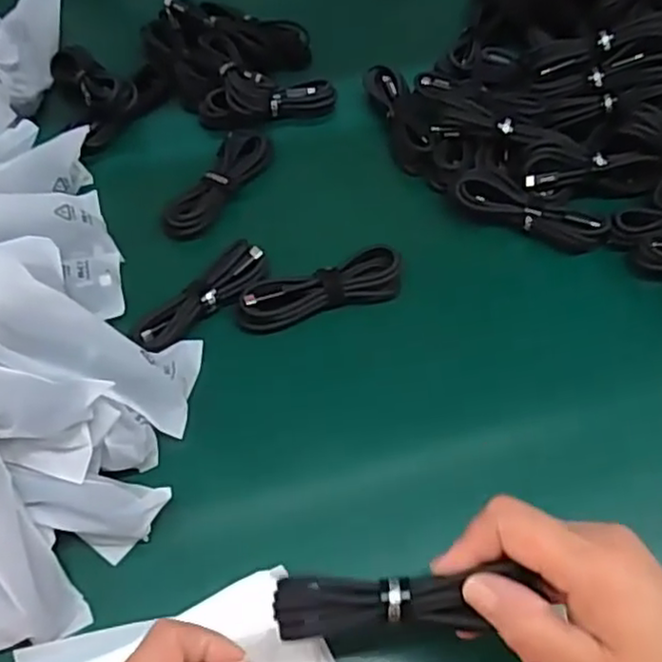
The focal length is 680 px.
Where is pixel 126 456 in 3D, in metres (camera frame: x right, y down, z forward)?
(-0.115, 0.070, 0.378)

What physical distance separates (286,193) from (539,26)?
0.281 m

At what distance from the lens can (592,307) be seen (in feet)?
1.619

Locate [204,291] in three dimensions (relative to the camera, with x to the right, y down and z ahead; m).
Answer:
(-0.084, -0.026, 0.448)

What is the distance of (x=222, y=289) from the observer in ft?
1.482

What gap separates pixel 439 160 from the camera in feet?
1.694

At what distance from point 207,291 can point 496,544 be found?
0.839 feet

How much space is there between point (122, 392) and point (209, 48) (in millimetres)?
323

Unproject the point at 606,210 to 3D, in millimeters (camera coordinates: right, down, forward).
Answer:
(200, -88, 492)

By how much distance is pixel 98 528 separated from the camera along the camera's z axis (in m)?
0.359

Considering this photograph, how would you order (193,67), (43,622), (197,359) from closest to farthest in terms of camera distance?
(43,622) < (197,359) < (193,67)

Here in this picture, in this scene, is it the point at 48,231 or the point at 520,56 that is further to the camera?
the point at 520,56

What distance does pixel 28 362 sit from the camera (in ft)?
1.271

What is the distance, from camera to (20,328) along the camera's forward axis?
0.384 metres

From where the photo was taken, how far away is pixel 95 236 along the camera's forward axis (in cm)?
46.7

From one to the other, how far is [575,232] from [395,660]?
0.312m

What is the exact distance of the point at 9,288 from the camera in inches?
15.02

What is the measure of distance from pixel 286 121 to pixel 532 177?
205 millimetres

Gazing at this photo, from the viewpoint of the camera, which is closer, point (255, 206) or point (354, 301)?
point (354, 301)

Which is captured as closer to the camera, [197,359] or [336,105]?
[197,359]

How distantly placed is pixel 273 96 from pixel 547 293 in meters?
0.268

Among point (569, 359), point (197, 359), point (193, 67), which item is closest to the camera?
point (197, 359)

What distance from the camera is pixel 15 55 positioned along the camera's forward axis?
1.815 feet
